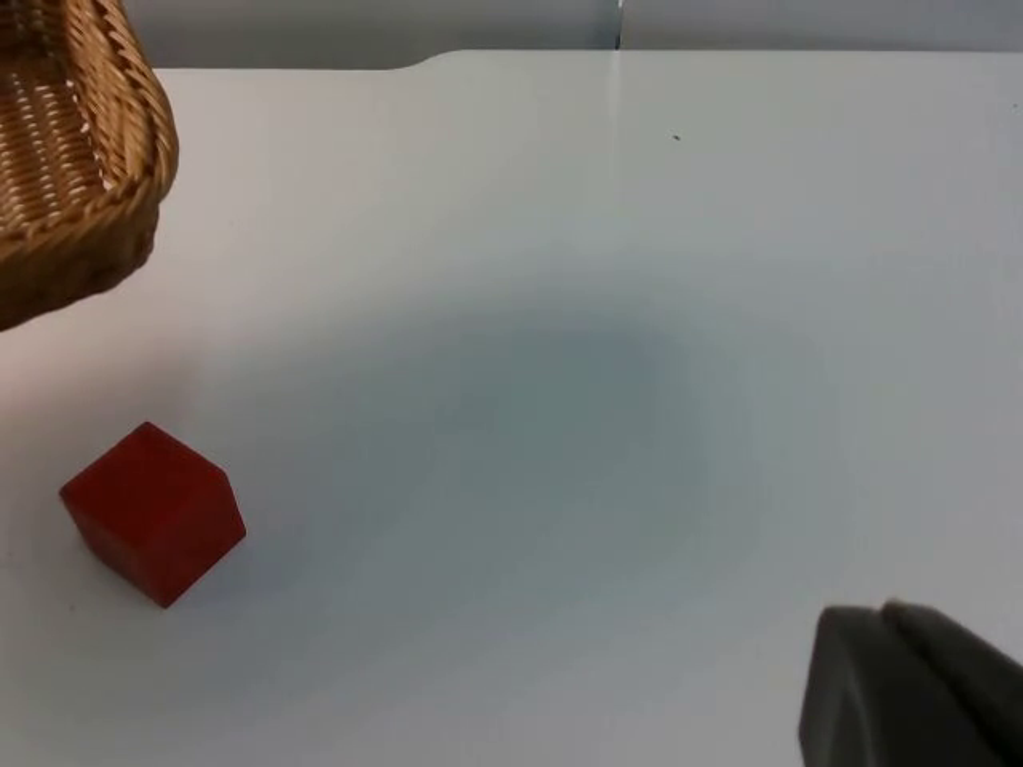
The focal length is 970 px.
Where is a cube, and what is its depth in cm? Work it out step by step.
Location: (154, 512)
Endpoints: (104, 454), (210, 568)
Span in the image = sqrt((210 - 104)^2 + (568 - 454)^2) = 156 px
True span ≈ 6.7 cm
Depth = focal length * true span / span in the image = 970 * 6.7 / 156 = 41.7 cm
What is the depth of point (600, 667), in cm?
41.2
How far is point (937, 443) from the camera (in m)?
0.50
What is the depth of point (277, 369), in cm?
52.6
